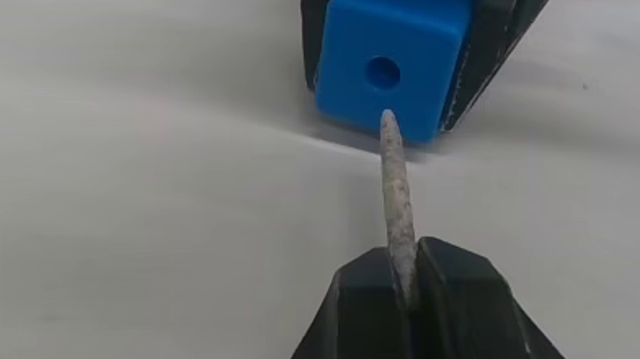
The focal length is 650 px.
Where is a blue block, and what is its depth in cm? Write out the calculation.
Pixel: (400, 17)
Opposite edges: (324, 27), (455, 65)
Span in pixels = √((455 − 324)² + (65 − 27)²) = 136 px
Physical span ≈ 2.8 cm
Depth = focal length × physical span / span in pixels = 650 × 2.8 / 136 = 13.4 cm
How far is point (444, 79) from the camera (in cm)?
13.3
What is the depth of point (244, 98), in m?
0.165
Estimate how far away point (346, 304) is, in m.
0.074
